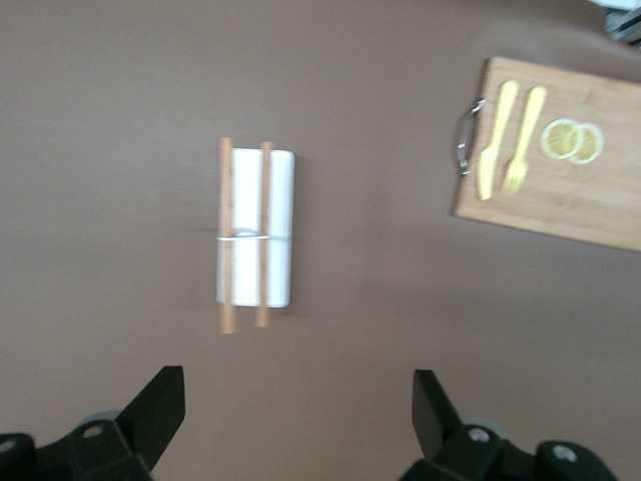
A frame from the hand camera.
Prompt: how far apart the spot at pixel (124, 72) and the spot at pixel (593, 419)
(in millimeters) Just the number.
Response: 935

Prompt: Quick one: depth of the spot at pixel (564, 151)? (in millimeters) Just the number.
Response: 590

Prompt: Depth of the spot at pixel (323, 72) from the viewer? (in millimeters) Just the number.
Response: 575

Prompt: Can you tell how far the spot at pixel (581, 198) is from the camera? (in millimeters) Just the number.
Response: 597

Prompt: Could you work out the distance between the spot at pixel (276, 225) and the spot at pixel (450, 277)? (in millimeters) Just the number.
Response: 286

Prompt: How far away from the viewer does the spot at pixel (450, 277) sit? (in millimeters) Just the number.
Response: 619

